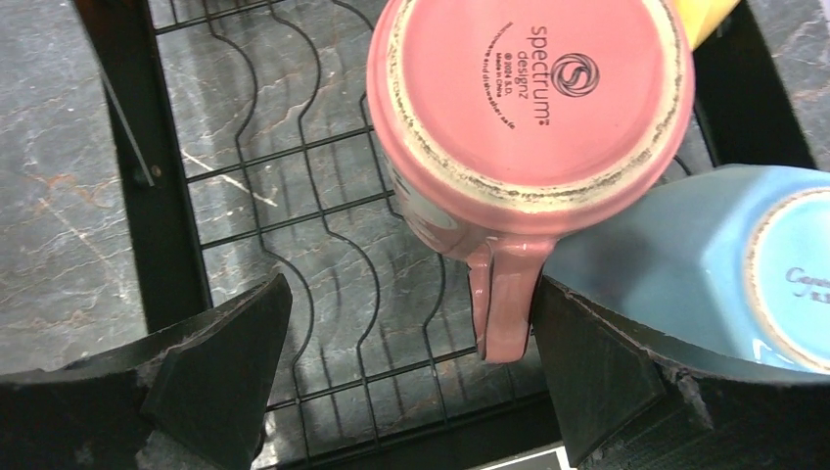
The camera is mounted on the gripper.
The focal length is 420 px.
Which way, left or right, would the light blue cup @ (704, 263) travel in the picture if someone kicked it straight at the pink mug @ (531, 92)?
Left.
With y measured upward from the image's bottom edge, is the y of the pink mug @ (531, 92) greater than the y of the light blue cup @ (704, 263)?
Yes.
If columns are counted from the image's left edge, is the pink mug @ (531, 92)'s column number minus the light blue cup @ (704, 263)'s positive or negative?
Negative.
